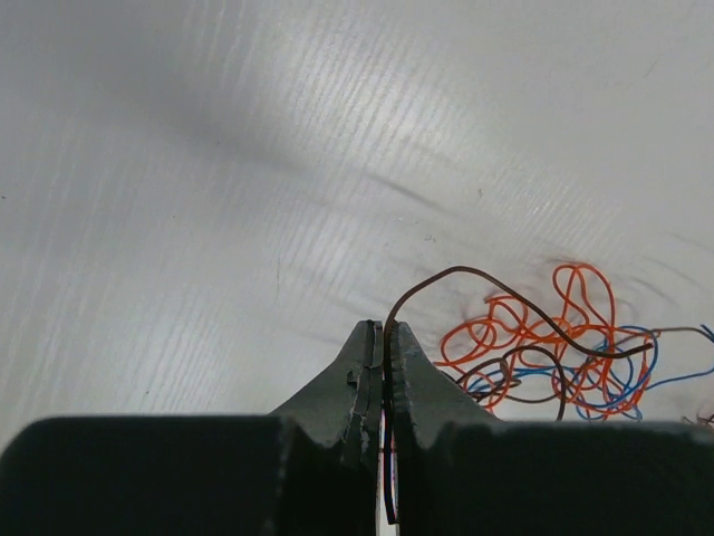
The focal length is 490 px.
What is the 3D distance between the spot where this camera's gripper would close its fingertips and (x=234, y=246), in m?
0.072

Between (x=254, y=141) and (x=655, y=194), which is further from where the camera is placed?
(x=655, y=194)

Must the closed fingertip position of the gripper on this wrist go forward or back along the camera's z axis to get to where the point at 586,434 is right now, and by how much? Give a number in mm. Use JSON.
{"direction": "back", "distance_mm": 118}

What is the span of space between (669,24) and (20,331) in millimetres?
270

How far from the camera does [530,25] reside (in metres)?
0.167

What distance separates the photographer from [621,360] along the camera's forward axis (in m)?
0.299

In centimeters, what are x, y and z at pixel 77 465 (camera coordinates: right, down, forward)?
(-1.8, 1.3, 3.2)

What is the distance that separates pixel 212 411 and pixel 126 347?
0.171 feet

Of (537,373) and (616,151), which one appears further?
(537,373)

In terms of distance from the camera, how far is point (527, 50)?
0.172 metres

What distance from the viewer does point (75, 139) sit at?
5.99 inches

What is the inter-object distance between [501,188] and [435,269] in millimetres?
46

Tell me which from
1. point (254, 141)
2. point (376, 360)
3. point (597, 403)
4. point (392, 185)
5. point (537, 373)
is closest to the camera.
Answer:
point (376, 360)

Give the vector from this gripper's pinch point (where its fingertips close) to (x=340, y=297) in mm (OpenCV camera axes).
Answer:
(-17, -7, 63)

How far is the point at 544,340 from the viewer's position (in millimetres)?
265

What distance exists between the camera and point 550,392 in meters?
0.297

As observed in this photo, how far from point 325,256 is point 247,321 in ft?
0.141

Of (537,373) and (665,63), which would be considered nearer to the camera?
(665,63)

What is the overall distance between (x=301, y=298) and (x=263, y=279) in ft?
0.062

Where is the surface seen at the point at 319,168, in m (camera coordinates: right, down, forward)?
(-0.013, -0.036, 0.177)

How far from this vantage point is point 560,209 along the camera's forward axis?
21.7 centimetres

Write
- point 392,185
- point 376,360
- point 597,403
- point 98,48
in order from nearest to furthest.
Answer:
point 376,360 → point 98,48 → point 392,185 → point 597,403

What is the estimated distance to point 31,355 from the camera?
18.8 centimetres

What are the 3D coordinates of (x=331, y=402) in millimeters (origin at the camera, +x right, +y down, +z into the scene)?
(-4, 23, 83)

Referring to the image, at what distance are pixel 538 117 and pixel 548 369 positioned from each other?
15.9 centimetres

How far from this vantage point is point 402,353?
10.9 cm

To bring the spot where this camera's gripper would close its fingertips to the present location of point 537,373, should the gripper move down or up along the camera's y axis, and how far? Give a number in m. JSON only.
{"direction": "down", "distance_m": 0.043}
